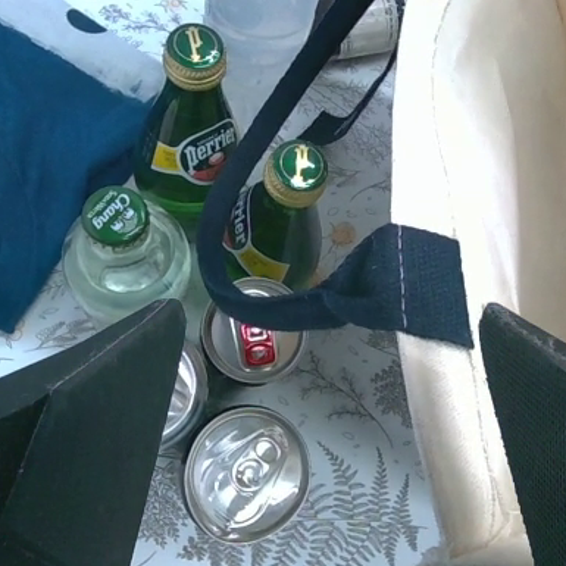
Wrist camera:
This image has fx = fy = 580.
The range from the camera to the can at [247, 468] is 24.3cm.
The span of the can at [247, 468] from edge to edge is 5.3cm.
